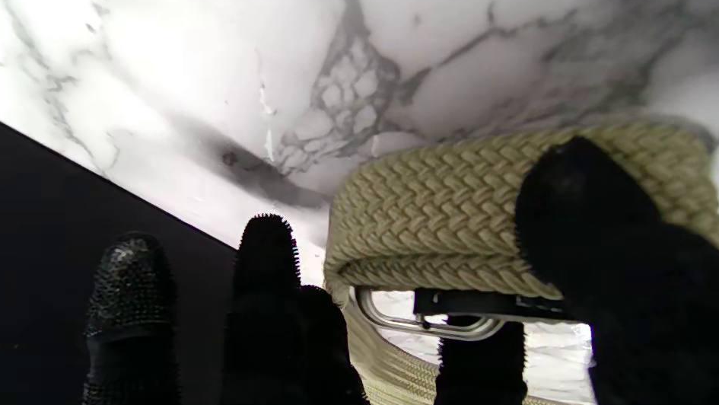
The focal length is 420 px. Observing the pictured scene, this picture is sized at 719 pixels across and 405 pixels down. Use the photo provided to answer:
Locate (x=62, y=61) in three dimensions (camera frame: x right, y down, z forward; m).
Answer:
(-0.079, -0.038, 0.111)

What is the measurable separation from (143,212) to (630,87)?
16.9 cm

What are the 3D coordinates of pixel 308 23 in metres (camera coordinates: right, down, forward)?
(-0.011, -0.037, 0.089)

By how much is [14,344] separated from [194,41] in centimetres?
11.6

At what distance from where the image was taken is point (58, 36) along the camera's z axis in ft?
0.34

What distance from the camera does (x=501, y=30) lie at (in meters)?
0.08

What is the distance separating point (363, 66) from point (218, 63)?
0.117ft

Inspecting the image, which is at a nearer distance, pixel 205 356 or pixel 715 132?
pixel 715 132

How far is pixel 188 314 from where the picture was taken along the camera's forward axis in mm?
177

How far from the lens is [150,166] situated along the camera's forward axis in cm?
14.9

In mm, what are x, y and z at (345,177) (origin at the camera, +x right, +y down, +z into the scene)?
(-4, -7, 127)

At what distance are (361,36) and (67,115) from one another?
0.336ft

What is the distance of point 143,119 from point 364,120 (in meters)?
0.07

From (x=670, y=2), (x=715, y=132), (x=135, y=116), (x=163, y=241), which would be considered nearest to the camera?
(x=670, y=2)

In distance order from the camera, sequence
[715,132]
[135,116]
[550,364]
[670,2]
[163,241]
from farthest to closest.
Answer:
[550,364], [163,241], [135,116], [715,132], [670,2]

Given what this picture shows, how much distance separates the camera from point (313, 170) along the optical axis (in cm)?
13.5

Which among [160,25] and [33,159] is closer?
[160,25]

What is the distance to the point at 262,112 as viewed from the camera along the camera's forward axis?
115mm

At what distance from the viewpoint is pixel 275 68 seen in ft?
0.33

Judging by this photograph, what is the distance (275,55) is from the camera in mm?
98

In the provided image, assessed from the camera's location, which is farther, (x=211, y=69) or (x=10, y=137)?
(x=10, y=137)

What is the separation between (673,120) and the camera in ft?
0.31

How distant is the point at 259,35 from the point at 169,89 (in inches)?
1.42
